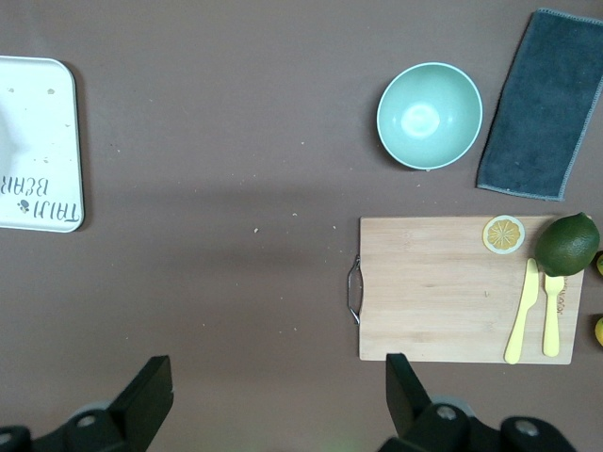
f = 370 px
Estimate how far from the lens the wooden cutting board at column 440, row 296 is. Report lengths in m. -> I'd say 0.559 m.
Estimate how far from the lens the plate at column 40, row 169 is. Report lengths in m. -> I'd say 0.583 m.
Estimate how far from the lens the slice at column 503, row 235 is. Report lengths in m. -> I'd say 0.528 m.
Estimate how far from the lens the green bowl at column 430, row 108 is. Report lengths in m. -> I'd say 0.502 m.
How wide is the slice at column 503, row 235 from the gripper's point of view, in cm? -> Close to 5.9 cm.
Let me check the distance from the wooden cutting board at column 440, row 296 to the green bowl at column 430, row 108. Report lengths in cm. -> That's roughly 27.8 cm.
